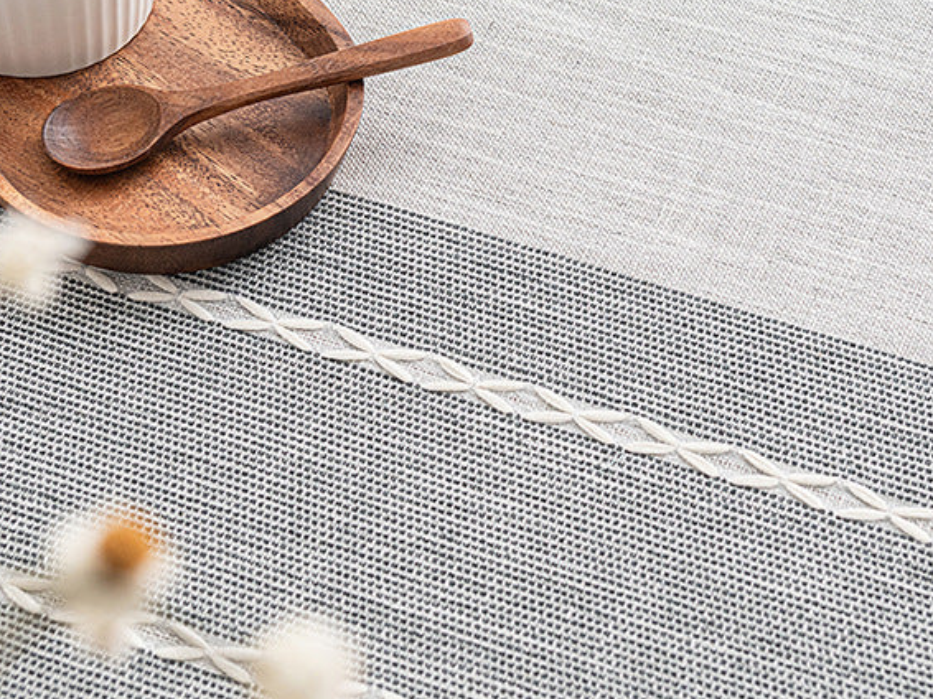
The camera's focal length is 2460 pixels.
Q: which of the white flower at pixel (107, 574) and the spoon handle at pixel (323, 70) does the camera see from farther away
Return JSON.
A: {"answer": "spoon handle"}
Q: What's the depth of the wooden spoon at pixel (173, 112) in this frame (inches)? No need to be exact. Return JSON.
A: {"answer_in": 27}
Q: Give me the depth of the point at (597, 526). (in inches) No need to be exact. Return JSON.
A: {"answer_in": 26}
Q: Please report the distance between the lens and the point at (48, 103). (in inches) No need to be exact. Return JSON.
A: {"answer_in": 28}
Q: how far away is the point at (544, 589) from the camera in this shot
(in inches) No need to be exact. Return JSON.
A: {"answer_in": 25}
